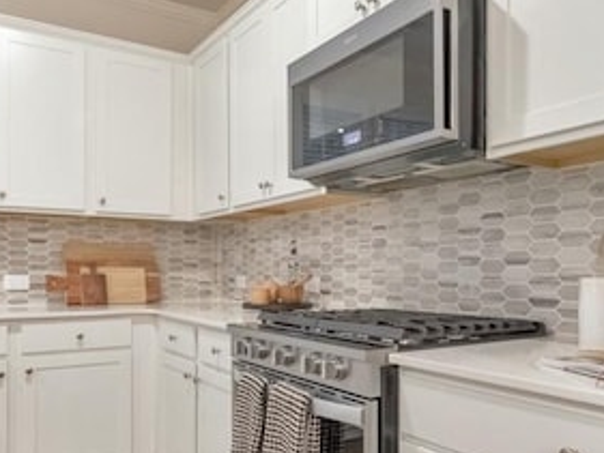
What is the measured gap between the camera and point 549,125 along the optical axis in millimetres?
1398

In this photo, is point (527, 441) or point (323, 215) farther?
point (323, 215)

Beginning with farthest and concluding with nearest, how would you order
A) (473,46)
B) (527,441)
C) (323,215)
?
(323,215)
(473,46)
(527,441)

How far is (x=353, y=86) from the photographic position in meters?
1.90

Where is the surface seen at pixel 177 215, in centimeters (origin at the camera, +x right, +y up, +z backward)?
(-71, 5, -343)

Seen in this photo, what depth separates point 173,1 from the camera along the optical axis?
3861 mm

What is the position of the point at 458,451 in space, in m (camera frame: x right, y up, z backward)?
(0.34, -0.49, -1.23)

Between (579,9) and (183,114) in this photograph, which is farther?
(183,114)

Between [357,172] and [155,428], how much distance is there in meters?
1.84

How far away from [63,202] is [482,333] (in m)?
2.38

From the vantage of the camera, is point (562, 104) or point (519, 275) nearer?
point (562, 104)

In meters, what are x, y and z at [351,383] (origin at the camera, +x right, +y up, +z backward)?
(0.13, -0.40, -1.46)

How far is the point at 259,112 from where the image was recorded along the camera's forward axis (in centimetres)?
274

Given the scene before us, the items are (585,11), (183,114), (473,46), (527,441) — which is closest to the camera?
(527,441)

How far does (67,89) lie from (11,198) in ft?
2.10

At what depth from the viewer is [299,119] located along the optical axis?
7.12 ft

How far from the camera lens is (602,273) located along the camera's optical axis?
141cm

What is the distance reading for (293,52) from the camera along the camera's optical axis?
2492 mm

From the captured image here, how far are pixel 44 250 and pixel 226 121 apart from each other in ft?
4.26

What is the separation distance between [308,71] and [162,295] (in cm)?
204

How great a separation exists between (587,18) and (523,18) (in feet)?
0.59

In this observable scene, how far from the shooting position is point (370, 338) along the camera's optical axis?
149 cm

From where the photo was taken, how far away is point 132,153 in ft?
11.0
